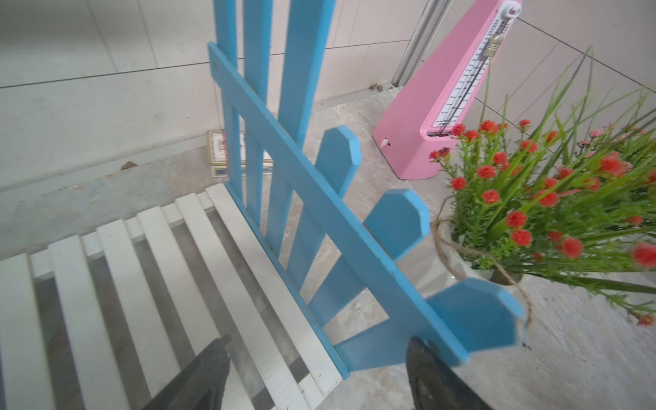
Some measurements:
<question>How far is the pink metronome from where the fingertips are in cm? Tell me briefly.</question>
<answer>29.9 centimeters in a straight line.</answer>
